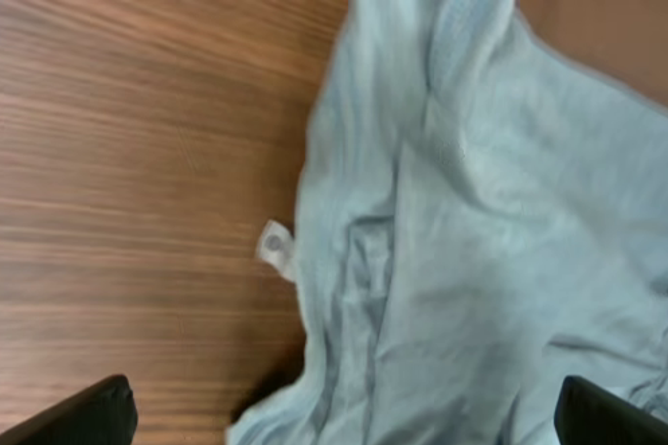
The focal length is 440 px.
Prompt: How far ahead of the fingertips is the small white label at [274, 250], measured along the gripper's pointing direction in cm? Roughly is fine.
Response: 8 cm.

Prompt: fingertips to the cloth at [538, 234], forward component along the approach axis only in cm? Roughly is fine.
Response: 13 cm.

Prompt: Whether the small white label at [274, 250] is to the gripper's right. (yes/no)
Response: No.

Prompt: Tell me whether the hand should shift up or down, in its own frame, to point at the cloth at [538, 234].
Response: Down.

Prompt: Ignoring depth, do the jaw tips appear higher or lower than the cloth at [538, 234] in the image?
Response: Lower.

